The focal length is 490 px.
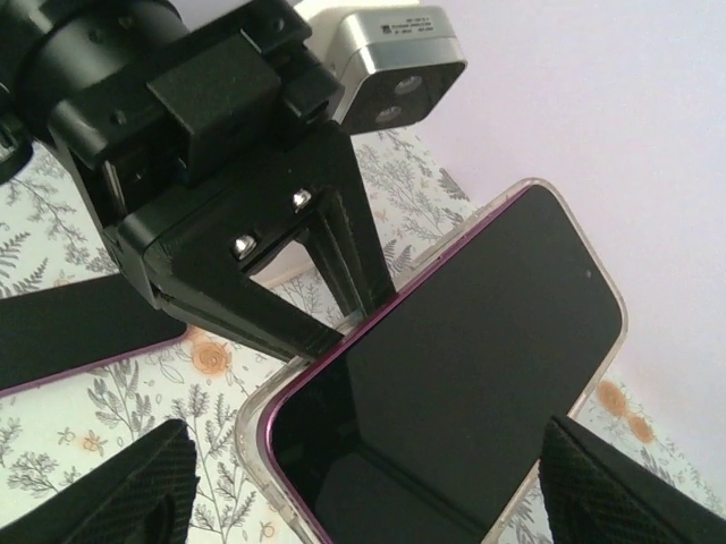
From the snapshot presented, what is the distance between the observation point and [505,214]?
6.70 inches

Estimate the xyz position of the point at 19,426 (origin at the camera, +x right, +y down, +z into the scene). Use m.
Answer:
(-0.220, 0.099, 0.308)

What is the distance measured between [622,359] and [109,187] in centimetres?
54.7

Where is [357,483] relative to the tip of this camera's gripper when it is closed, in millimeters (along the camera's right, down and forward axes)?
(-3, 18, 26)

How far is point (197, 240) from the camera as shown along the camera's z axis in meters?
0.12

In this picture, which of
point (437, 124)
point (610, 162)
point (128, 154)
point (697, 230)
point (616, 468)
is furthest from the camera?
point (437, 124)

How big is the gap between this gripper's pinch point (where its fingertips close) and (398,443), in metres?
0.04

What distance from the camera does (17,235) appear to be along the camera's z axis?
0.38 meters

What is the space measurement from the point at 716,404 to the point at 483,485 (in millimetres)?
450

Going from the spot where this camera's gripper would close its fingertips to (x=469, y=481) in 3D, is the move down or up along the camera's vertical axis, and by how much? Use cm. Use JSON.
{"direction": "down", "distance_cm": 2.5}

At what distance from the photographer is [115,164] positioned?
10.4 centimetres

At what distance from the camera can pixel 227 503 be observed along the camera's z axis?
325 mm

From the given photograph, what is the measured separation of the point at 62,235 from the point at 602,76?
0.50 m

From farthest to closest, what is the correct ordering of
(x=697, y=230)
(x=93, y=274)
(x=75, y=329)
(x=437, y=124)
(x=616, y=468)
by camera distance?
1. (x=437, y=124)
2. (x=697, y=230)
3. (x=93, y=274)
4. (x=75, y=329)
5. (x=616, y=468)

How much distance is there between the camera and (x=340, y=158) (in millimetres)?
141

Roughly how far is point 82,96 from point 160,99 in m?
0.01

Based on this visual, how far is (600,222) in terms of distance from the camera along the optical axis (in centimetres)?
50.1

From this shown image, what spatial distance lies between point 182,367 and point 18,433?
10.7 centimetres

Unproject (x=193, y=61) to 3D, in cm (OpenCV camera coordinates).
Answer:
(-3.8, -4.7, 10.8)

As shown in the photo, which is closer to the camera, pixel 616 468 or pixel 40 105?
pixel 616 468

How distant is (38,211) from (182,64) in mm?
369

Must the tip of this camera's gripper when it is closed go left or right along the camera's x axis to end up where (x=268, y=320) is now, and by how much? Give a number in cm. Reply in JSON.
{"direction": "left", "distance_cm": 2.7}

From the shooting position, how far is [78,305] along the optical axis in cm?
36.0

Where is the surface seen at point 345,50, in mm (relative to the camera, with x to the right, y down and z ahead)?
(-6, -72, 158)

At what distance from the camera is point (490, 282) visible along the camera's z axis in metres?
0.16

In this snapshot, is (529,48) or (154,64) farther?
(529,48)
